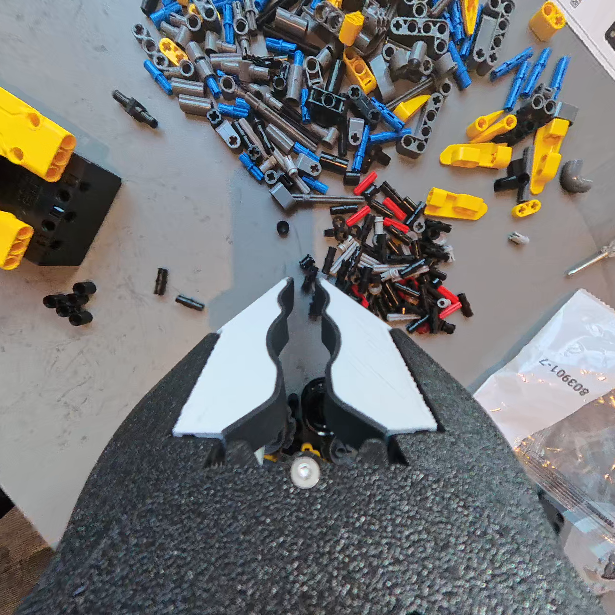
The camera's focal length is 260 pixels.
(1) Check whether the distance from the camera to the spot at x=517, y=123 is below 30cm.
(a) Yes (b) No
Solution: (a)
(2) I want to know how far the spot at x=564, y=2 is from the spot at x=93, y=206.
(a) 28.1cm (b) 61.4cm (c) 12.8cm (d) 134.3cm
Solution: (a)
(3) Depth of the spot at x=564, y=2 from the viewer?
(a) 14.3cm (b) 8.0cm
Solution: (a)
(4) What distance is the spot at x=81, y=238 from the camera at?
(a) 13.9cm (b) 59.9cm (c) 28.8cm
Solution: (a)
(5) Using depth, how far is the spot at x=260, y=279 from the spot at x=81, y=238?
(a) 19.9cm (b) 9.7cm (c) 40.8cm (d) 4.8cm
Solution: (b)
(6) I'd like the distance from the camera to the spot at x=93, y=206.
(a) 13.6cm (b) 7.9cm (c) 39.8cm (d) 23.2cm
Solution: (a)
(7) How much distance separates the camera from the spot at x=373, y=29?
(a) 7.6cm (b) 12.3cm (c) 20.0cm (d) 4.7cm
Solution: (b)
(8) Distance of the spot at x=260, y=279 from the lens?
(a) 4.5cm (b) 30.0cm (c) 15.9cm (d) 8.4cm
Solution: (c)
